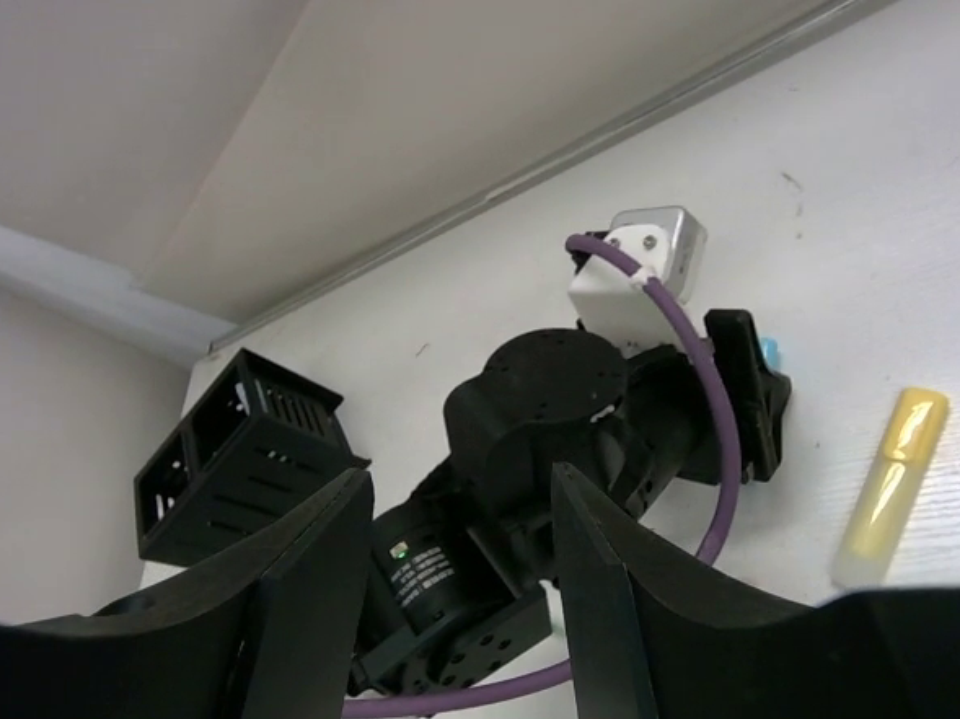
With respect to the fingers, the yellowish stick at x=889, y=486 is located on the right.
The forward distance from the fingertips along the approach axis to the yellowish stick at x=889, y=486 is 10 centimeters.
